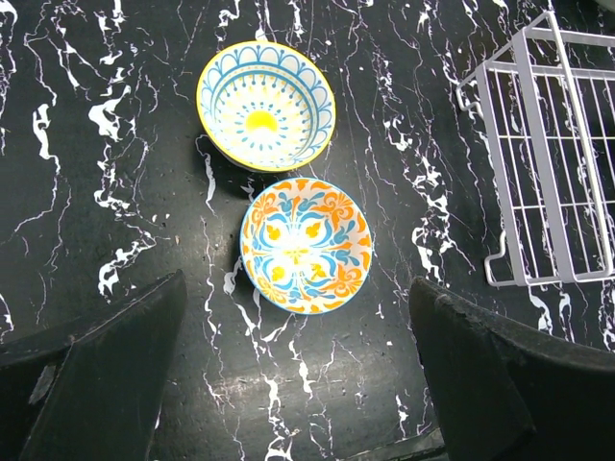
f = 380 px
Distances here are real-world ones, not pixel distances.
The segment joining pixel (74, 142) and pixel (547, 260) has a length of 55cm.
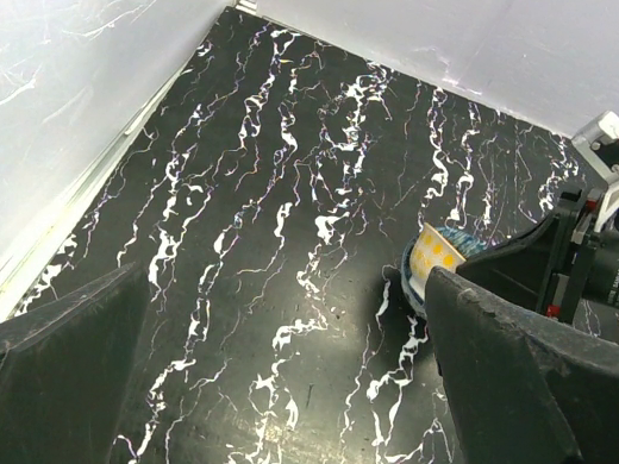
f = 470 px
The segment joining pixel (438, 409) and pixel (141, 239) has a length of 36cm.
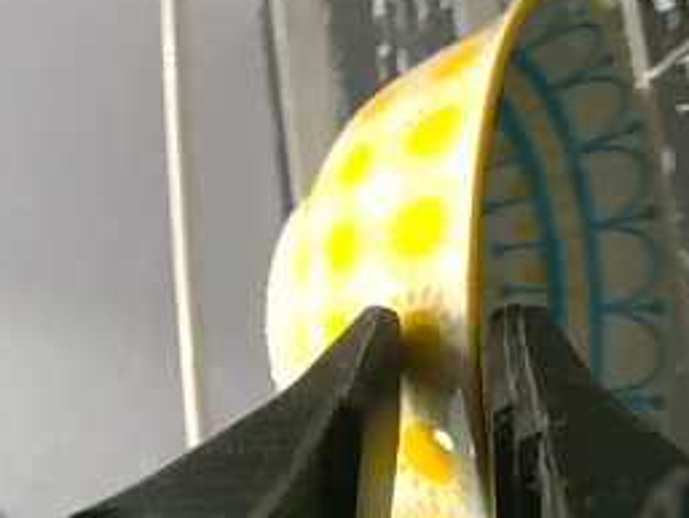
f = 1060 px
The segment joining pixel (167, 503) and pixel (320, 264) has a length of 10cm.
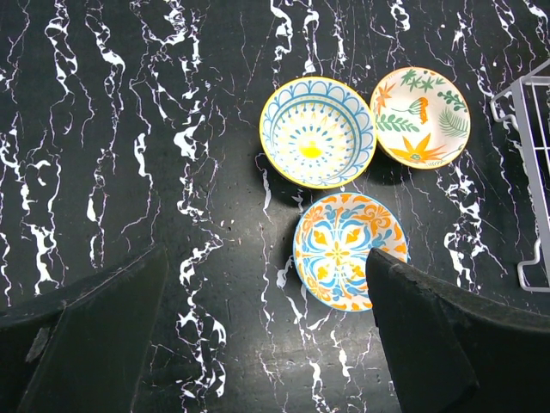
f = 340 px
The segment joining pixel (396, 152) and pixel (161, 125) has a length of 28cm.
